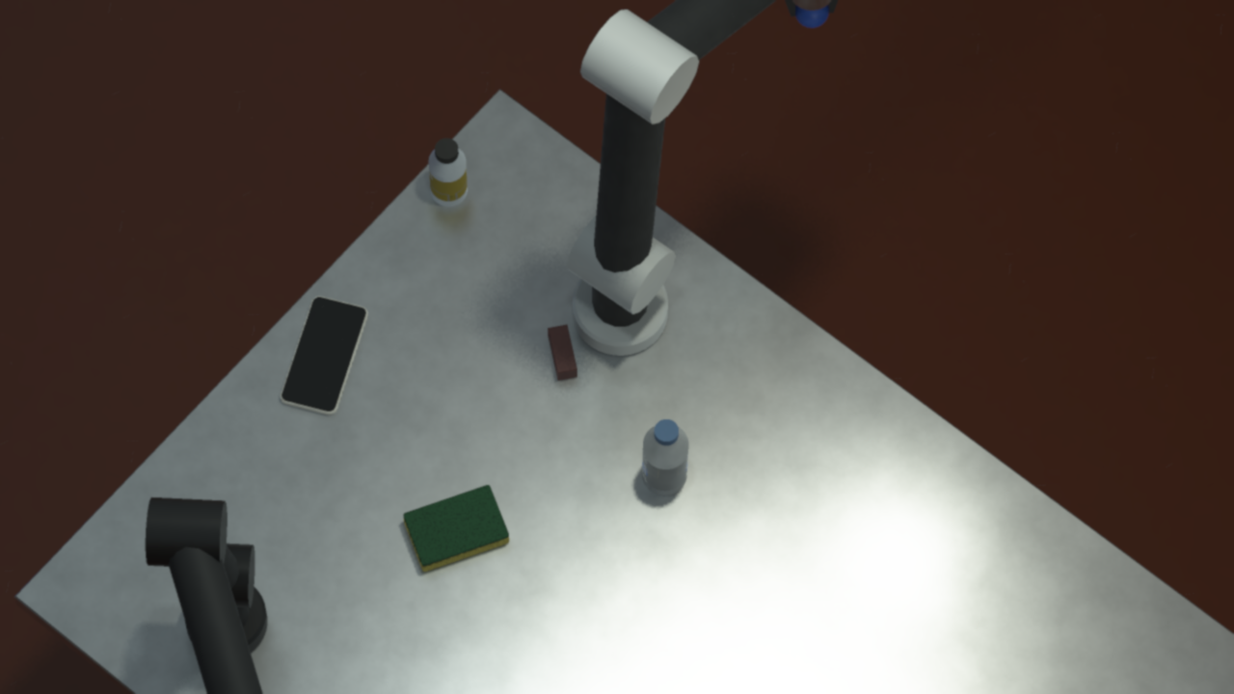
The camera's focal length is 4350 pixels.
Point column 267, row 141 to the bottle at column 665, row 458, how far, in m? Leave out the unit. 1.3
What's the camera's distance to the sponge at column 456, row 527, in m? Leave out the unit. 5.4
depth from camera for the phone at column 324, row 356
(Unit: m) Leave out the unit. 5.5
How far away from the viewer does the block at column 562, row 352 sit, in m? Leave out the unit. 5.5
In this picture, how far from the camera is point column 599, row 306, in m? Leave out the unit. 5.4
